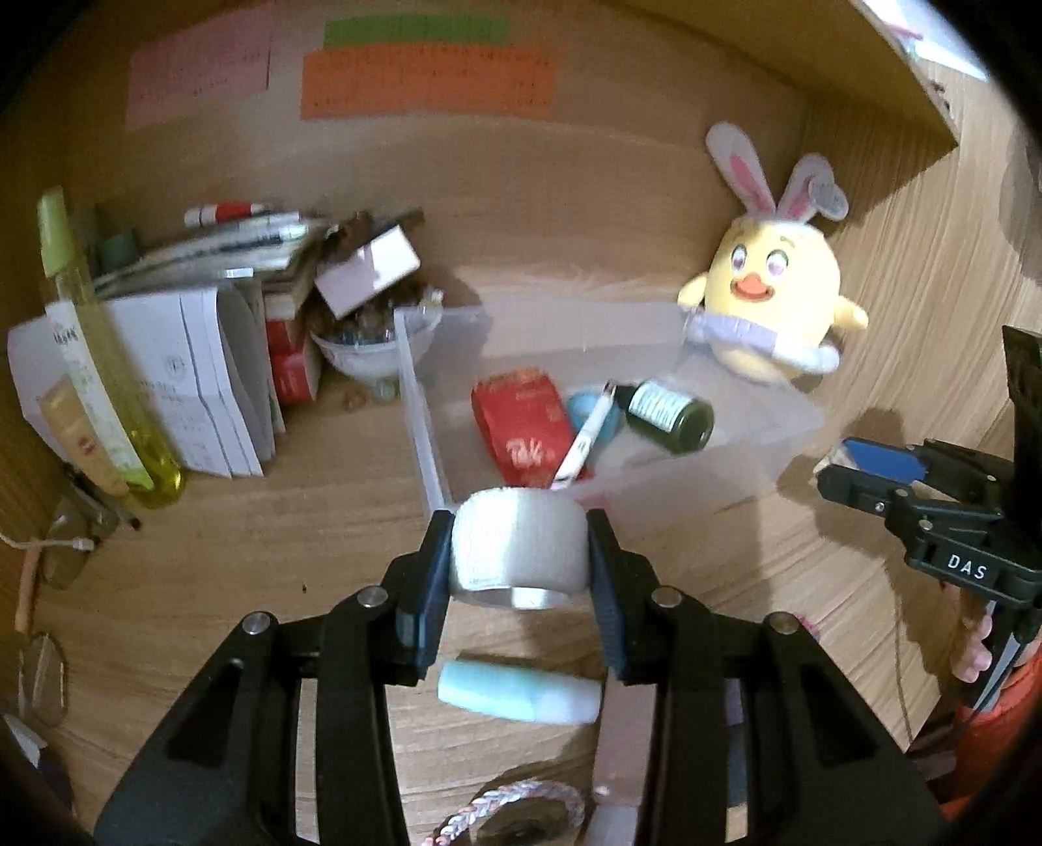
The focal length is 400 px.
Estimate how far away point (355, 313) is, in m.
0.270
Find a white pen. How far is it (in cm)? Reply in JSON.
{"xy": [582, 443], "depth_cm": 24.1}
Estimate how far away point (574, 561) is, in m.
0.094
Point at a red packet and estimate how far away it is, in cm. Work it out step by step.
Pixel: (521, 429)
Opposite edges: (484, 443), (567, 416)
Size in the image = √((567 − 484)² + (443 − 416)²) = 87 px
Real size ≈ 5.7 cm
Depth = focal length × real size ÷ size in the image = 400 × 5.7 ÷ 87 = 26.2 cm
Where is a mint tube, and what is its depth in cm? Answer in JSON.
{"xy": [518, 694], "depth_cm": 14.2}
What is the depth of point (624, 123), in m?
0.285
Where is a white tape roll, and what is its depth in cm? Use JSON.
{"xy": [518, 552], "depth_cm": 9.2}
